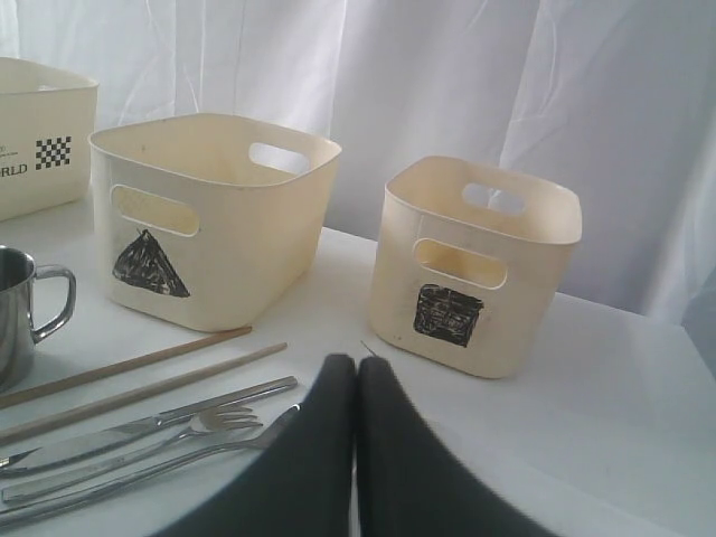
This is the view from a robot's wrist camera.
the surface at (114, 503) depth - 13.3 in
the surface at (615, 192) camera distance - 29.6 in
the surface at (106, 473) depth - 14.1 in
farther object (the surface at (68, 165) | the surface at (451, 473)) - the surface at (68, 165)
estimated depth of the surface at (358, 406) - 3.6 in
the surface at (479, 134) depth (from camera) - 30.2 in
